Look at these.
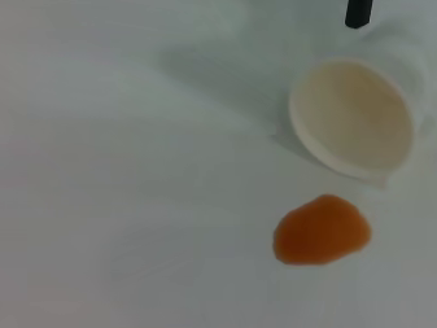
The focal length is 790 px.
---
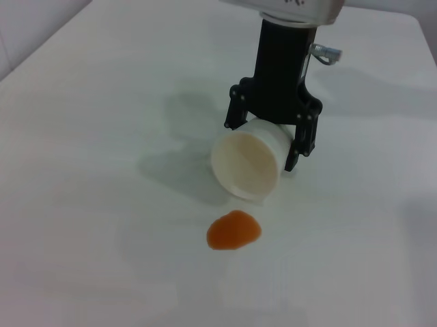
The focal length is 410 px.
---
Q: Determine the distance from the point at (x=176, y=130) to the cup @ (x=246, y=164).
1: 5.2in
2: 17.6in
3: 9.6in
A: 1
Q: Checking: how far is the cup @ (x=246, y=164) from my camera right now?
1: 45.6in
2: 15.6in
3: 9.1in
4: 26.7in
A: 2
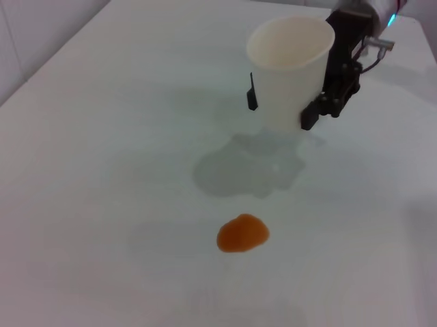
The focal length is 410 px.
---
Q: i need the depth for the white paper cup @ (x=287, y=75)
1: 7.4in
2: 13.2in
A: 2
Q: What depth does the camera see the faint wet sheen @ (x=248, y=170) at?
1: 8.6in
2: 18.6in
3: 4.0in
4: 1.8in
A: 2
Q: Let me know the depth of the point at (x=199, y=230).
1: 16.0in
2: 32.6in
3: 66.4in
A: 1
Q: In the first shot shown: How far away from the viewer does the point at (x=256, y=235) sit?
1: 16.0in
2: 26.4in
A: 1
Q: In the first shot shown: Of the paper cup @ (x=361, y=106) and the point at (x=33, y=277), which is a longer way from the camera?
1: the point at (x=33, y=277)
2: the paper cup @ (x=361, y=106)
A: 2
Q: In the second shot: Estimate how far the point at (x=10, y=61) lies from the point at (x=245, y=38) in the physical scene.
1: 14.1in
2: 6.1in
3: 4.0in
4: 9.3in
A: 1
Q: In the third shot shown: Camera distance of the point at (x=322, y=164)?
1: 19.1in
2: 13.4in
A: 1
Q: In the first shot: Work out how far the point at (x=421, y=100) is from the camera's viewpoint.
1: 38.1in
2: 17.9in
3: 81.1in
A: 2
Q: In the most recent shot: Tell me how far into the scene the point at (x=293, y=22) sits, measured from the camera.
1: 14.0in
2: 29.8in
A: 1
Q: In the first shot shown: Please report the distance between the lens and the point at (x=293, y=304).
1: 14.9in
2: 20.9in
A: 1
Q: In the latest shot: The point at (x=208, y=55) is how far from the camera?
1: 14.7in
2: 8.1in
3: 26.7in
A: 3
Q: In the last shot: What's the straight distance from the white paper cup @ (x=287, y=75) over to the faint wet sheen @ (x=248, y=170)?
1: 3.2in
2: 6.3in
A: 2
